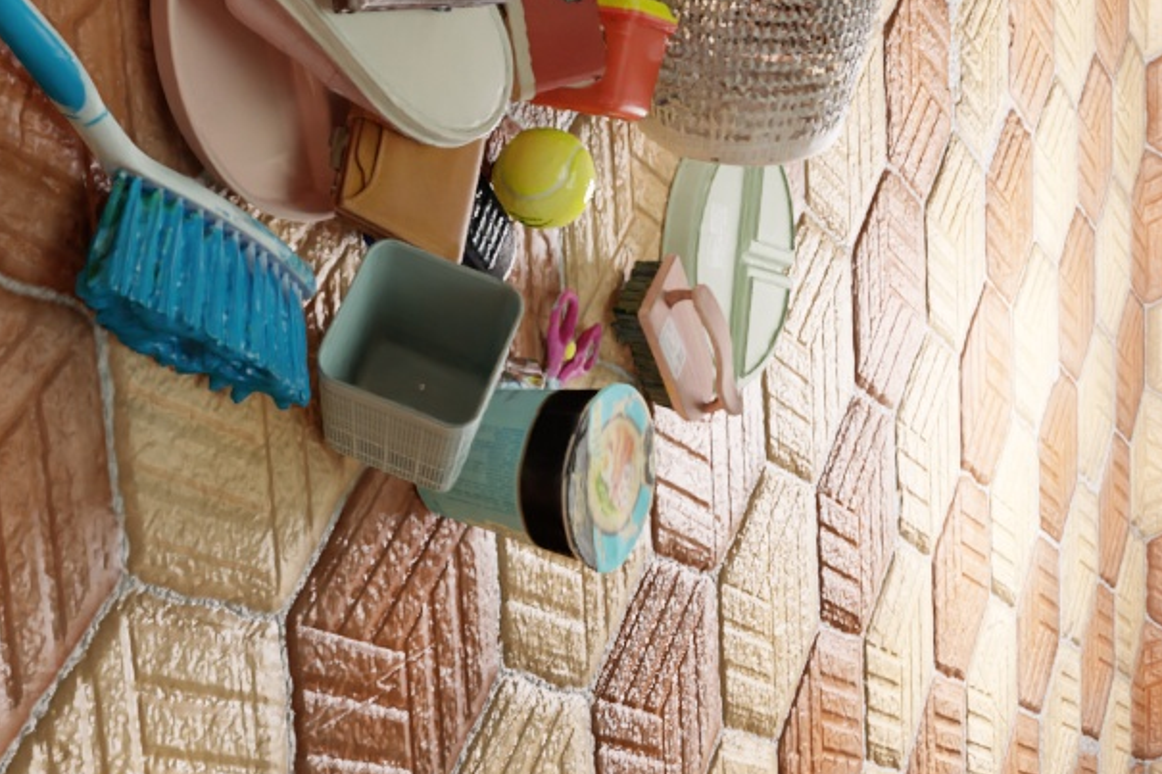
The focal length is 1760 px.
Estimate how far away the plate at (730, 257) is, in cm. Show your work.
Edge pixels: (750, 167), (743, 382)
True size across the line of sight ≈ 17.4 cm
Apparent size = sqrt((750 - 743)^2 + (382 - 167)^2) = 215 px
Depth = focal length * true size / apparent size = 1760 * 17.4 / 215 = 142.4 cm
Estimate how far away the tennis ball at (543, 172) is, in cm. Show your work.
Edge pixels: (491, 176), (595, 176)
True size across the line of sight ≈ 6.6 cm
Apparent size = 595 - 491 = 104 px
Depth = focal length * true size / apparent size = 1760 * 6.6 / 104 = 111.7 cm
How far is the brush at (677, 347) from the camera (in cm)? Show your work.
Edge pixels: (654, 260), (697, 420)
True size across the line of sight ≈ 12.2 cm
Apparent size = sqrt((697 - 654)^2 + (420 - 260)^2) = 166 px
Depth = focal length * true size / apparent size = 1760 * 12.2 / 166 = 129.3 cm
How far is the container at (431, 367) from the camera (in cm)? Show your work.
Edge pixels: (452, 261), (367, 465)
True size across the line of sight ≈ 12.0 cm
Apparent size = sqrt((452 - 367)^2 + (465 - 261)^2) = 221 px
Depth = focal length * true size / apparent size = 1760 * 12.0 / 221 = 95.6 cm
